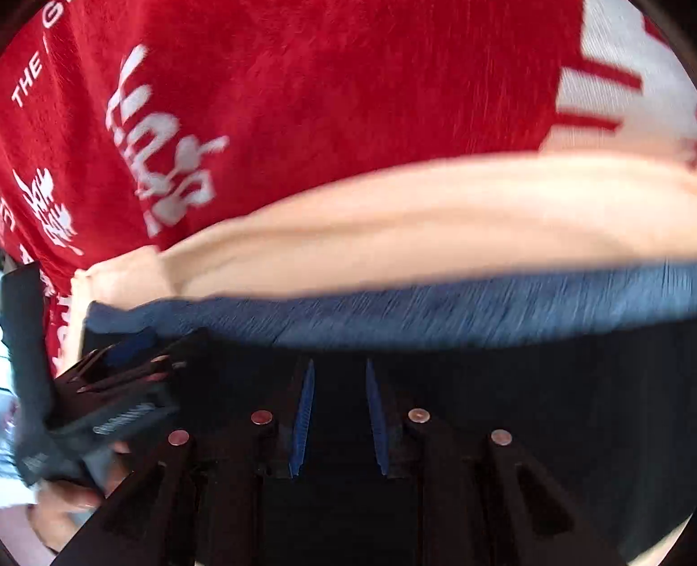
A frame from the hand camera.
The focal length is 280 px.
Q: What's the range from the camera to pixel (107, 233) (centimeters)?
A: I'd estimate 24.2 centimeters.
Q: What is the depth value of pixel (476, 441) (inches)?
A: 2.5 inches, roughly.
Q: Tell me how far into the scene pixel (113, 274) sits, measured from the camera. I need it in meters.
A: Close to 0.300 meters.
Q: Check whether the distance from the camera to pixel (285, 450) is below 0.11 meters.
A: Yes
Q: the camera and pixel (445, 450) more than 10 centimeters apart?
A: No
